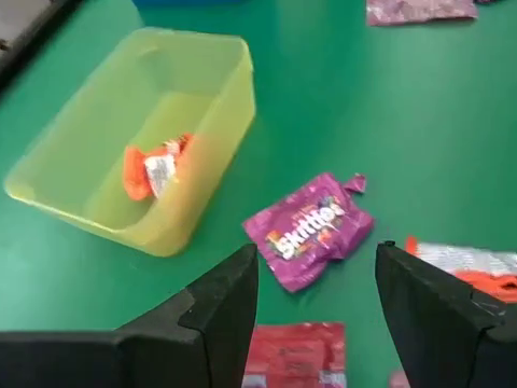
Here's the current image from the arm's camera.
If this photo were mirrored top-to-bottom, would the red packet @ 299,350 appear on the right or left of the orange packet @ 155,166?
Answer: Right
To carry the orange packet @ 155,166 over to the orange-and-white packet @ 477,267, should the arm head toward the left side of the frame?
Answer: No
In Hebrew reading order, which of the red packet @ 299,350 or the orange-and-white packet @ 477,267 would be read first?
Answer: The orange-and-white packet
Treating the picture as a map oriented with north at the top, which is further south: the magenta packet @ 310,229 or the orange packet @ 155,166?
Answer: The magenta packet
